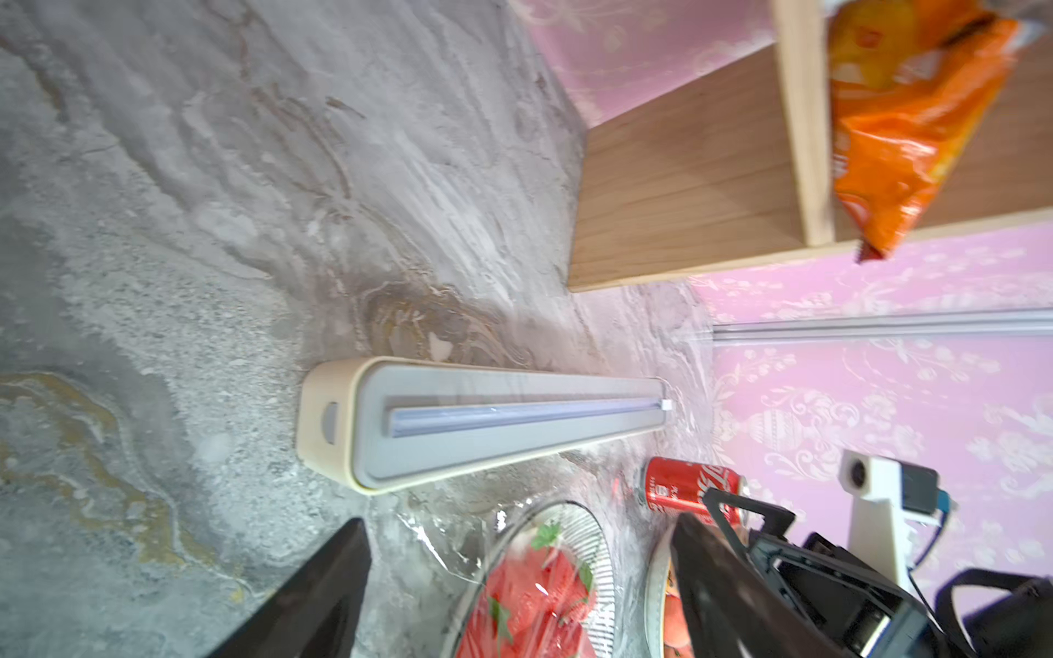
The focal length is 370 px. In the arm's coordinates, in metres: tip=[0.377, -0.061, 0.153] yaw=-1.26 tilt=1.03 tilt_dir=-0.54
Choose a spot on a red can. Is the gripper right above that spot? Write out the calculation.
Red can: at (678, 481)
Going straight down, the gripper lands at: (359, 477)
Gap right in the image ≈ 0.416 m
Gap up in the image ≈ -0.085 m
Image right, in the arm's axes = (cos(yaw), sin(yaw)) = (cos(-1.26), sin(-1.26)) = (0.306, -0.952)
Image up, in the arm's axes = (-sin(yaw), cos(yaw)) = (0.952, 0.306)
Move = gap right × image right + gap up × image up = 0.416 × (0.306, -0.952) + (-0.085) × (0.952, 0.306) = (0.046, -0.422) m
New position = tip + move = (0.377, -0.061) + (0.046, -0.422) = (0.423, -0.483) m
Distance to move = √(0.046² + (-0.422)²) = 0.424 m
Lined up (within 0.02 m)? 0.424 ≥ 0.02, so no
